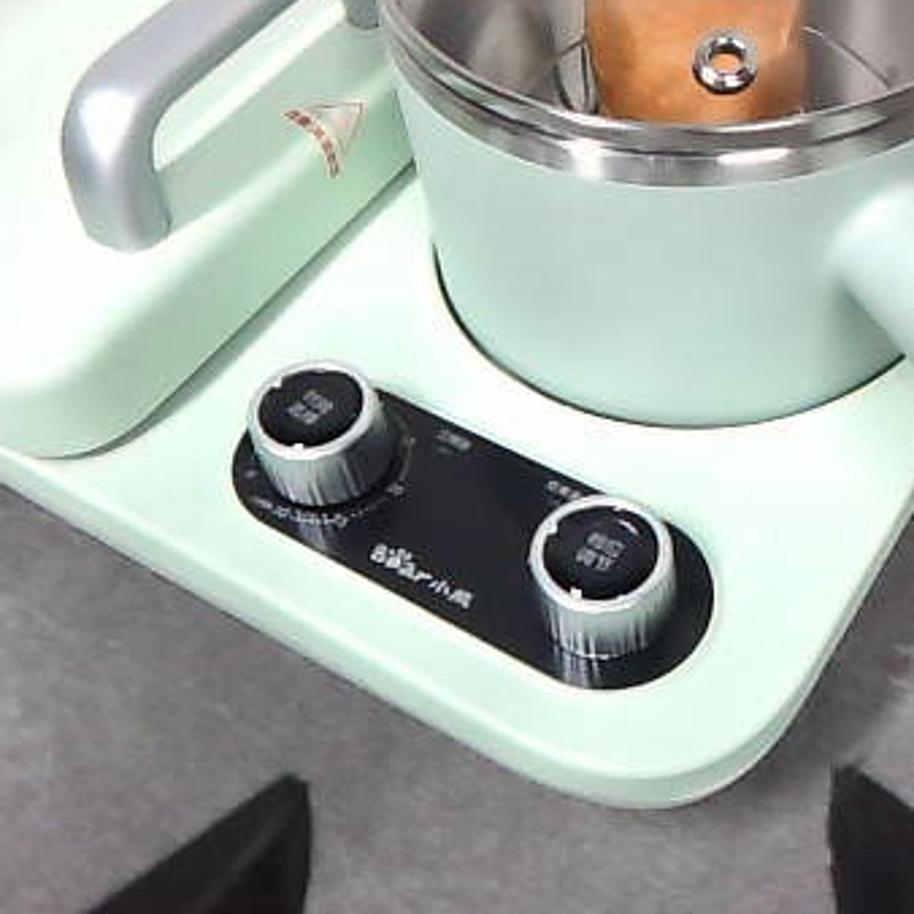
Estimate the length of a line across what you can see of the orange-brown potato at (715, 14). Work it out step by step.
True size ~ 5.2 cm
Opposite edges: (588, 14), (801, 14)
Apparent size = 801 - 588 = 213 px
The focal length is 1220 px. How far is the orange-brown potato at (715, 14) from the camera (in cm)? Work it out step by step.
Depth = focal length * true size / apparent size = 1220 * 5.2 / 213 = 29.8 cm
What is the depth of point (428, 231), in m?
0.37
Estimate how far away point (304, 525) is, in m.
0.31
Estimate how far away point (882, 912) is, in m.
0.10
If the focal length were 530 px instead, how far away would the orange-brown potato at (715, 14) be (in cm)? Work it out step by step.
Depth = focal length * true size / apparent size = 530 * 5.2 / 213 = 12.9 cm
